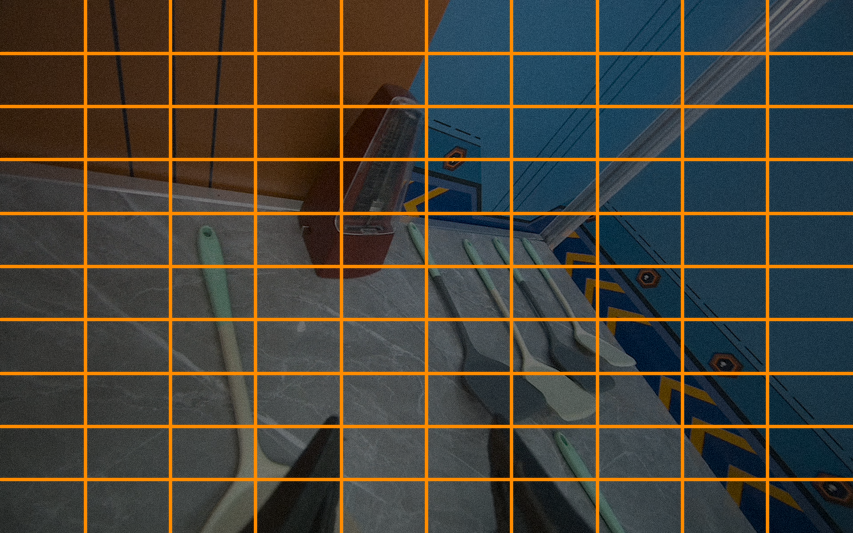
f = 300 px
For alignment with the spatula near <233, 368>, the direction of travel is left.
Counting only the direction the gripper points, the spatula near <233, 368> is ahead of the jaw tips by 12cm.
